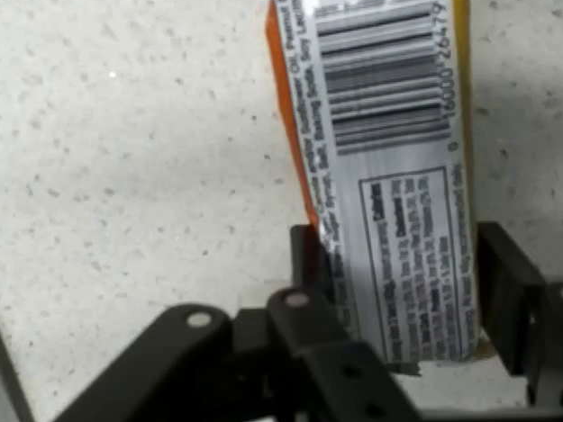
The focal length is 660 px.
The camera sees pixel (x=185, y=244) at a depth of 0.218 m.
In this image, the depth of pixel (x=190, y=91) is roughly 0.194 m.
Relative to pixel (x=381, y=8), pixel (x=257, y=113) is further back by 0.060 m.
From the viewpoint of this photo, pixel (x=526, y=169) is 0.198 m away.
